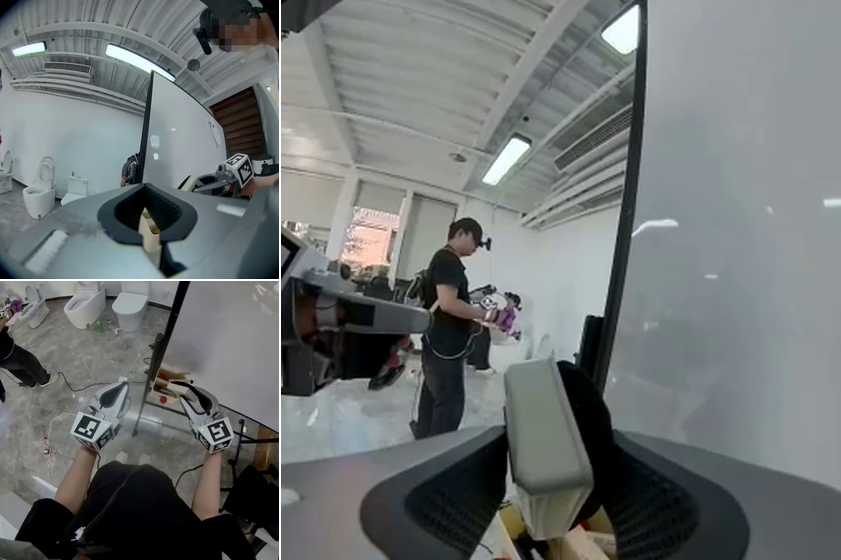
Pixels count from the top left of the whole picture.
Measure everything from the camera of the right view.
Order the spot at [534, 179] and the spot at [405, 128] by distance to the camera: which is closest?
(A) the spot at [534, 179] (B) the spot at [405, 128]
(B)
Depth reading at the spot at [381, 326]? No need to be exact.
0.2 m
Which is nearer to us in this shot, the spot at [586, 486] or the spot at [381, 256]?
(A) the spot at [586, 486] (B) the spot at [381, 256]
(A)
